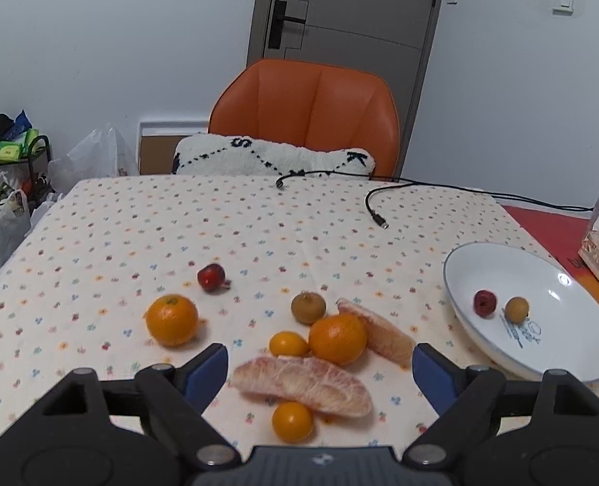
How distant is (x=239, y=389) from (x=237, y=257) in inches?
6.75

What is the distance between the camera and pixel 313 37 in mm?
1504

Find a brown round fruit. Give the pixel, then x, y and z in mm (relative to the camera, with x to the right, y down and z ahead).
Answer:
(307, 307), at (7, 51, 283)

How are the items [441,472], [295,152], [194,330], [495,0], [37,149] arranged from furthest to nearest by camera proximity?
[37,149] > [495,0] > [295,152] > [194,330] > [441,472]

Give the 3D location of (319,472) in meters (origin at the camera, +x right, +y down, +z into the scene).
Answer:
(0.003, 0.039, 0.053)

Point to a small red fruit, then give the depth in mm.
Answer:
(210, 277), 303 mm

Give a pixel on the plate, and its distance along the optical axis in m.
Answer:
[564,289], 0.336 m

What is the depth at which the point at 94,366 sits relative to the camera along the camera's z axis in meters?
0.225

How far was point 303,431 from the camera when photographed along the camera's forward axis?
19.5 centimetres

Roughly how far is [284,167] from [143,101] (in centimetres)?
111.3

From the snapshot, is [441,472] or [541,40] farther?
[541,40]

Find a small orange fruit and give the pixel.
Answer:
(293, 421)

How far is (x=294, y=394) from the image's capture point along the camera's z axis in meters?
0.209

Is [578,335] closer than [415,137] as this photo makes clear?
Yes

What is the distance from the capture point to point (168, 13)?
4.337ft

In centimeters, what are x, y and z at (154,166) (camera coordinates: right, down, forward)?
(-68.5, -36.4, 159.0)

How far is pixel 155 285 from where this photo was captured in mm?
312

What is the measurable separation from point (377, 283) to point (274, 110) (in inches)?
27.05

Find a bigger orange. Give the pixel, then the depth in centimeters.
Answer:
(338, 338), 24.1 centimeters

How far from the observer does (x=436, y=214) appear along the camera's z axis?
1.709 feet

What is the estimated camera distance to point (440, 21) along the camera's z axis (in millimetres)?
1482

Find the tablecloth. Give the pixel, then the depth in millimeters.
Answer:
[277, 231], 417 millimeters

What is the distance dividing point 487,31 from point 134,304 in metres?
1.576
